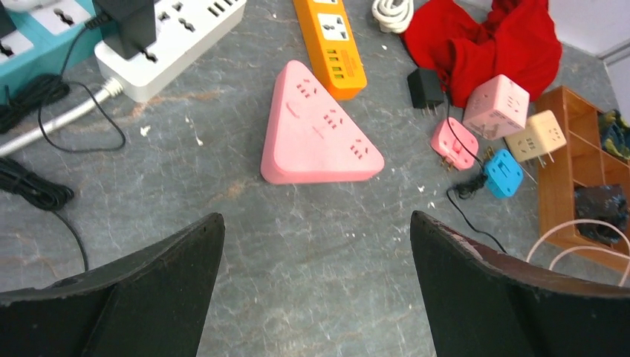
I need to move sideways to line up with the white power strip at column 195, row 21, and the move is 11.5 centimeters left.
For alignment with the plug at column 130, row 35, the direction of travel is left.
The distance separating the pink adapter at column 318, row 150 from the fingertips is 16.8 centimeters.
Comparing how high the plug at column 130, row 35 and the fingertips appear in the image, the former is higher.
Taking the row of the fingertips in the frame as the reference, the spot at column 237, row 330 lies below it.
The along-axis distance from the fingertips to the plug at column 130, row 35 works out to 16.4 centimeters.
